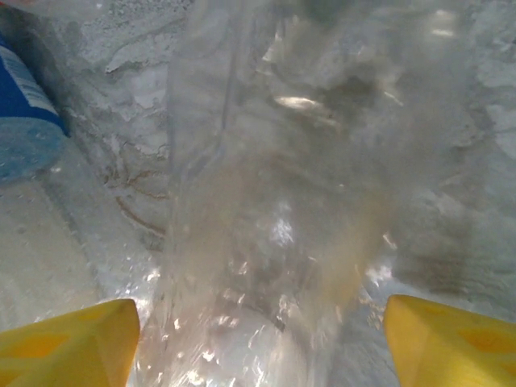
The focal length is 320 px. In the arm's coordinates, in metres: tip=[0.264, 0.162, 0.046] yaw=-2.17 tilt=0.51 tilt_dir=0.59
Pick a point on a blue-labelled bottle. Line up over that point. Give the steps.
Blue-labelled bottle: pixel (25, 114)
Where the gripper would land: (300, 266)
Offset right in the image ≈ -0.110 m
Offset up in the image ≈ 0.060 m
Image right, in the arm's axes = (cos(yaw), sin(yaw)) = (cos(-2.17), sin(-2.17)) = (-0.564, -0.826)
Image up, in the arm's axes = (-sin(yaw), cos(yaw)) = (0.826, -0.564)
Move = offset right · image right + offset up · image up = -0.110 · (-0.564, -0.826) + 0.060 · (0.826, -0.564) = (0.112, 0.057) m
Goal = tip + move = (0.264, 0.162) + (0.112, 0.057) = (0.376, 0.219) m
Distance to move = √(0.112² + 0.057²) = 0.126 m
Lined up already (within 0.02 m)? 0.126 ≥ 0.02, so no
